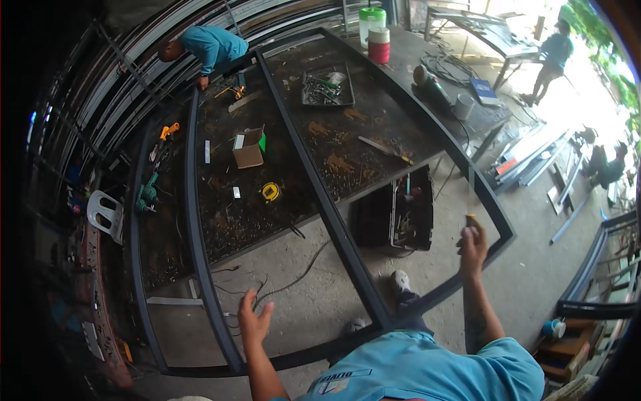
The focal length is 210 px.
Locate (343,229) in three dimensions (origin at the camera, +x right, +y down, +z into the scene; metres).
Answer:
(0.013, 0.093, 0.597)

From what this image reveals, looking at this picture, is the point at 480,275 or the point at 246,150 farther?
the point at 246,150

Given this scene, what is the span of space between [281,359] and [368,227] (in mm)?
957

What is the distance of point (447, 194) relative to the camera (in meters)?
1.383

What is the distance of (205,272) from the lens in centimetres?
58.1

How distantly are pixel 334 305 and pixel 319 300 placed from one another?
3.85 inches

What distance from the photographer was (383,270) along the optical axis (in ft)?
4.133

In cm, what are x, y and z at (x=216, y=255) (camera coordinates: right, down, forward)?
(-43.8, 20.9, 62.3)

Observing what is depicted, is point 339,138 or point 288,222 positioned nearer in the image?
point 288,222

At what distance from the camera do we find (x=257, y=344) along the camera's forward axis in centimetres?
34.4

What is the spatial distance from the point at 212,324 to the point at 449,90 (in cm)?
140.4

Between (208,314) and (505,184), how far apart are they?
1.995 metres

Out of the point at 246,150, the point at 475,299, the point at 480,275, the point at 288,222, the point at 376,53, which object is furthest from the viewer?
the point at 376,53

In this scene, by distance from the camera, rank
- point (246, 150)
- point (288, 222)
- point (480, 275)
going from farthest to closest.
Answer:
point (246, 150) → point (288, 222) → point (480, 275)

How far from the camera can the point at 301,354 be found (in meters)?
0.459

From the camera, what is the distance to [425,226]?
116.1cm

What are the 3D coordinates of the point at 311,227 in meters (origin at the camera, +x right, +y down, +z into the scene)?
(-0.187, 0.206, 1.379)

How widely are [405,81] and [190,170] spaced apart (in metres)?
1.113

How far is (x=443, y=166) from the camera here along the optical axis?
1465 millimetres

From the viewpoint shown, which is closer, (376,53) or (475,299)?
(475,299)

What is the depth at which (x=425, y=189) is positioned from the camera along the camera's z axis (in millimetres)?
1254

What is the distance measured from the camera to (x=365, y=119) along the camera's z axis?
793 mm

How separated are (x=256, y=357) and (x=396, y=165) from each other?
0.703 meters
